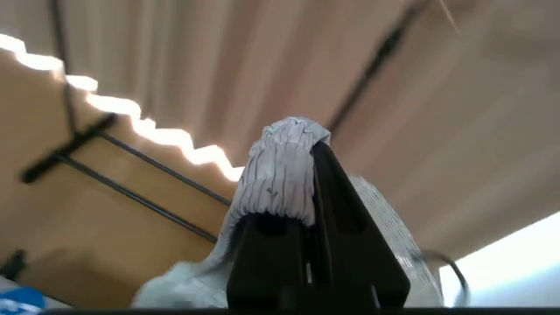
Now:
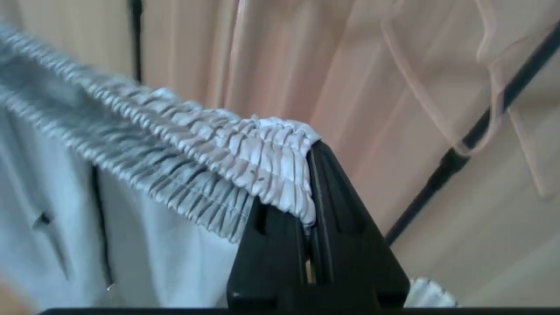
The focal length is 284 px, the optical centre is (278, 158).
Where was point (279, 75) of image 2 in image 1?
out of view
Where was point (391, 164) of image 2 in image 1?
[338, 75]
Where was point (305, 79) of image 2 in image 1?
out of view
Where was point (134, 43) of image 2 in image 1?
out of view
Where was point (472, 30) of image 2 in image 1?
out of view
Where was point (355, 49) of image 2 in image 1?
out of view
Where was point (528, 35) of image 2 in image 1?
out of view
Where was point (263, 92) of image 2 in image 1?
out of view
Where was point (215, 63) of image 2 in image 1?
out of view
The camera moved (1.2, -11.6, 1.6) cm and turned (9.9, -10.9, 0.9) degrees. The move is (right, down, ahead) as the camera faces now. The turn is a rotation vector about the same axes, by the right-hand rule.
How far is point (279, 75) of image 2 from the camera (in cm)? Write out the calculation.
In image 1: out of view, so can't triangulate
Depth by eye: about 75.5 cm
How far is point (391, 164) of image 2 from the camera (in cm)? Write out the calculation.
In image 1: (338, 75)
Lens distortion: small
Without the rotation = (338, 75) rotated by (-9.9, 10.9, -0.9) degrees = (393, 122)
Parallax in y = 122 - 164 = -42 px
Pixels from centre = 122 - 158 = -36 px
Depth = (focal length * move down - pixels from centre * move ahead) / parallax = (284 * (-11.6) - (-36) * 1.6) / (-42) = (-3294.4 - (-57.6)) / (-42) = -3236.8 / (-42) = 77.1 cm
